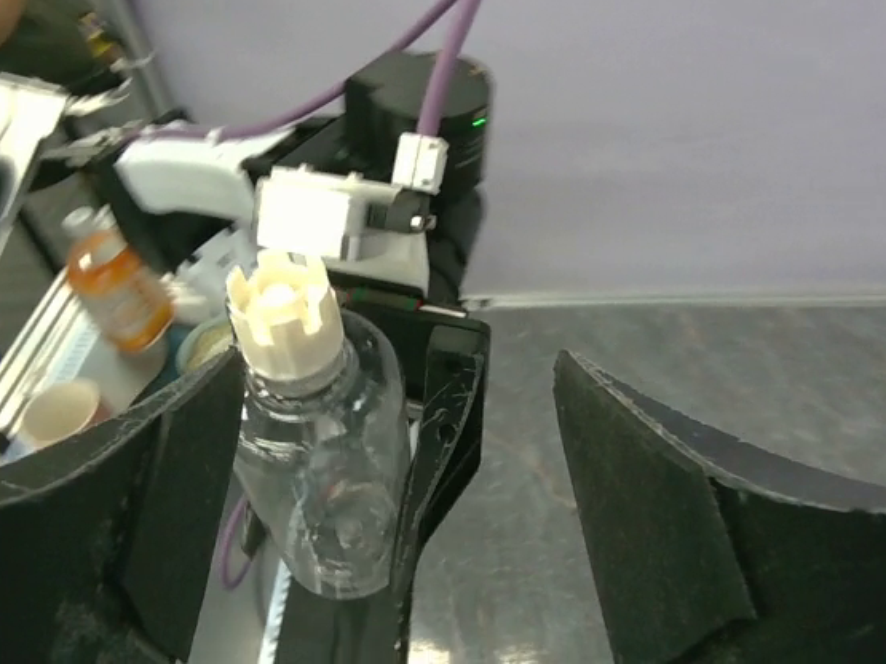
Width across the white bottle cap near (284, 308), please. In centimeters, please.
-> 3.0 centimeters
